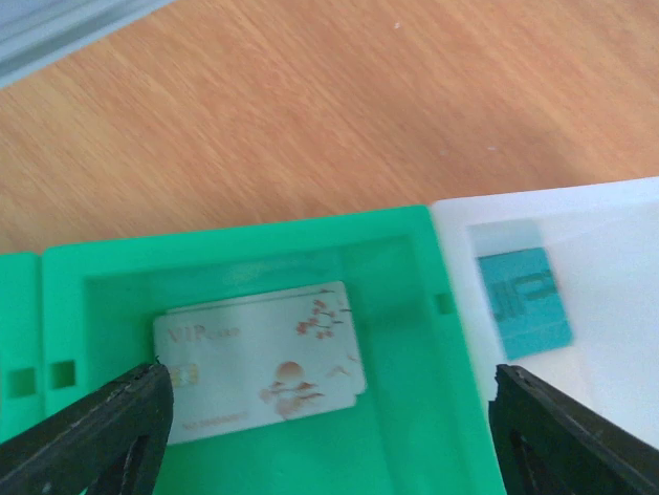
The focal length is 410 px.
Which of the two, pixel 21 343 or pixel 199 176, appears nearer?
pixel 21 343

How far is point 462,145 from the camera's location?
24.9cm

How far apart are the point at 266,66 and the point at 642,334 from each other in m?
0.24

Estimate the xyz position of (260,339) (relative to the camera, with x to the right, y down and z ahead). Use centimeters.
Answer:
(-3.2, 4.2, 19.0)

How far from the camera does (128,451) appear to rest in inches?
3.26

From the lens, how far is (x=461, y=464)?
4.97 inches

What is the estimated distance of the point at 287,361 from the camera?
19.0 cm

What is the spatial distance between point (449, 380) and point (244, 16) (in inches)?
9.07

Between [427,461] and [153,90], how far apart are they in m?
0.22

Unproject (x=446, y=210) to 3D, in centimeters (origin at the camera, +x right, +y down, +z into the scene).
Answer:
(4.1, -1.3, 14.4)

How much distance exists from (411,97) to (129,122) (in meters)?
0.16

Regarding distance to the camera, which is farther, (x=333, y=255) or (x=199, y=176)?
(x=199, y=176)

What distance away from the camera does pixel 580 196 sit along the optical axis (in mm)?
162

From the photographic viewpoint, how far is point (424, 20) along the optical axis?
27.1 centimetres

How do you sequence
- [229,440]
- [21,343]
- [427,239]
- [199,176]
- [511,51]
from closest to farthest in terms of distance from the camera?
[21,343], [427,239], [229,440], [199,176], [511,51]

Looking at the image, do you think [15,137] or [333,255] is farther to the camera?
[15,137]

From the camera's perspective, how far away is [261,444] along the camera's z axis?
180 millimetres

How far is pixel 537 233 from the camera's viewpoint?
0.621ft

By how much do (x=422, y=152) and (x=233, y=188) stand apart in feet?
0.37

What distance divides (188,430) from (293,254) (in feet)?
0.33

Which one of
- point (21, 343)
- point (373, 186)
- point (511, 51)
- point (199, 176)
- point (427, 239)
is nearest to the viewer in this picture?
point (21, 343)

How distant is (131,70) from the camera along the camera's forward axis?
0.22 meters

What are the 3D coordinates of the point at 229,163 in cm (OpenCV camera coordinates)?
(-5.2, -4.4, 21.4)
